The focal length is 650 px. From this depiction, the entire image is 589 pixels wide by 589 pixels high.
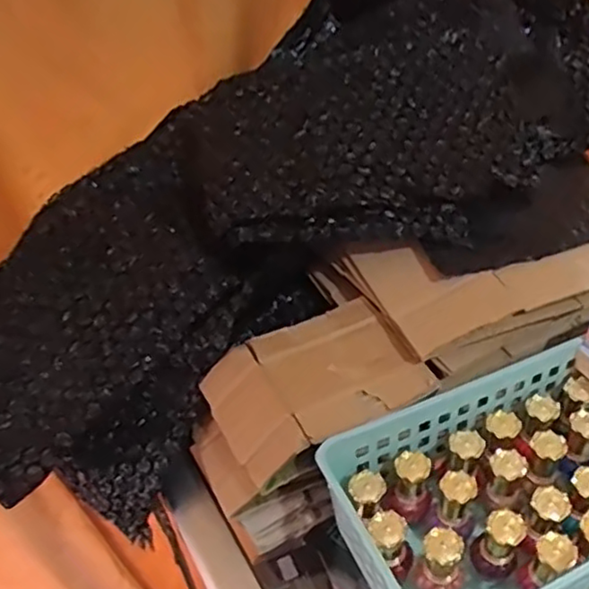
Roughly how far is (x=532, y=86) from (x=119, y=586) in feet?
2.423

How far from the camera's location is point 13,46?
53.1 centimetres

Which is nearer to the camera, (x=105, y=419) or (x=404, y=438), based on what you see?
(x=404, y=438)

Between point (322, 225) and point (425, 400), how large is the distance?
5.65 inches

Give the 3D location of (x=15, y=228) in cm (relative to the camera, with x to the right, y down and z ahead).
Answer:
(-23.3, -5.4, 57.9)

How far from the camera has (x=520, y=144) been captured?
49.1 centimetres

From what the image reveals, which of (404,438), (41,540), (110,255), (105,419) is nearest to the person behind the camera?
(404,438)

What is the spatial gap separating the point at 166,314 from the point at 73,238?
116 millimetres

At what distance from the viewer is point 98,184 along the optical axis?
568mm

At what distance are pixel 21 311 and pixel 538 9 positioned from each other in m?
0.469

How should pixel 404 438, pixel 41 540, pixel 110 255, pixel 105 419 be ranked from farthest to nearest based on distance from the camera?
pixel 41 540, pixel 110 255, pixel 105 419, pixel 404 438

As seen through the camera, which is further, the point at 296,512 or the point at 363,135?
the point at 363,135

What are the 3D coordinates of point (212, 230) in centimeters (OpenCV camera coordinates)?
(-5.7, -4.4, 47.3)

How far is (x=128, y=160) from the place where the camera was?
0.579 m

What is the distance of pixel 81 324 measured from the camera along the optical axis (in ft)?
1.572

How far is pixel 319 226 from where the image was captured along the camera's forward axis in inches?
18.09

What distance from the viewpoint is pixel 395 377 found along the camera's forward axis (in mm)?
414

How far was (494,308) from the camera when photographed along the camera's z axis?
420 mm

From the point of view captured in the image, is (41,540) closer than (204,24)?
No

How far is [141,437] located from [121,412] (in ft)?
0.073

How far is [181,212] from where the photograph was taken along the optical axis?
1.698 feet

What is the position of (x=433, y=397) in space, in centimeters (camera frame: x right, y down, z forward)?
(8.9, 6.6, 40.4)

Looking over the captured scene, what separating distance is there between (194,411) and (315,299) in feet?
0.479
